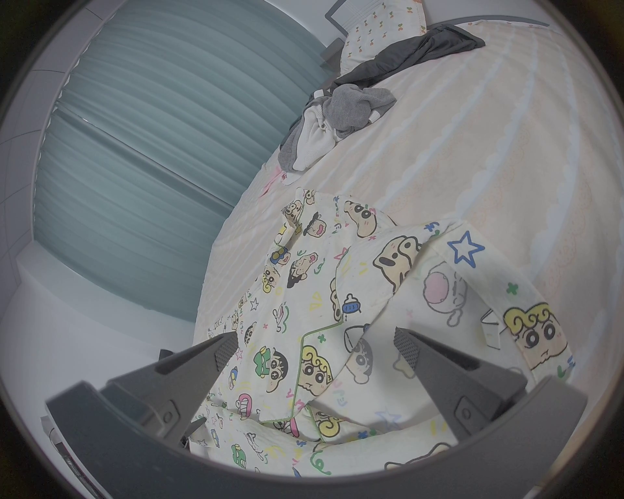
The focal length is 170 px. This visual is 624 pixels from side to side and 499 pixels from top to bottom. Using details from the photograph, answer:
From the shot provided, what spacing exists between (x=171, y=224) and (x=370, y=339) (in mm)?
1777

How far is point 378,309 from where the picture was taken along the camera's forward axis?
12.4 centimetres

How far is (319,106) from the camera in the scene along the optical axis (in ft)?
1.036

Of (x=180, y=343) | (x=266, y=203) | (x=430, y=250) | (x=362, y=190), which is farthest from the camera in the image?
(x=180, y=343)

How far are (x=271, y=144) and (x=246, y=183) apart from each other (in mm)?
395

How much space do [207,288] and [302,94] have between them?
5.329 feet

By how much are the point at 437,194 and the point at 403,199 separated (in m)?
0.036

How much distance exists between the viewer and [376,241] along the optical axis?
0.145 metres

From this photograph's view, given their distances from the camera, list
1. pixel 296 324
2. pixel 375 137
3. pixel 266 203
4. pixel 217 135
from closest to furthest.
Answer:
pixel 296 324, pixel 375 137, pixel 266 203, pixel 217 135

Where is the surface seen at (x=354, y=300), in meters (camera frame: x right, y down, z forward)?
(0.038, 0.044, 0.141)

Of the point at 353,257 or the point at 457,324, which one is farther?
the point at 353,257

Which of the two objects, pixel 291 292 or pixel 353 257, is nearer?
pixel 353 257

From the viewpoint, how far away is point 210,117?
37.85 inches

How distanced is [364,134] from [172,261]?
193.6 centimetres

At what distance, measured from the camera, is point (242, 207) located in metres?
0.901

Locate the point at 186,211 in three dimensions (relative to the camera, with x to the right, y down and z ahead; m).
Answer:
(-1.110, -0.340, 1.259)

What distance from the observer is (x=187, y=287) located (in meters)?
1.613

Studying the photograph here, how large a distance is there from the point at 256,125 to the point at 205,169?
549mm

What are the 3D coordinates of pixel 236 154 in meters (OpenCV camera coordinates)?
(-0.614, -0.782, 1.192)

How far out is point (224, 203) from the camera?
1356 millimetres

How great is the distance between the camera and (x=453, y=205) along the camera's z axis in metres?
0.121

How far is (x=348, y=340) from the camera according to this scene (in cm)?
13.1

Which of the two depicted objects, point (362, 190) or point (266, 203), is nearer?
point (362, 190)
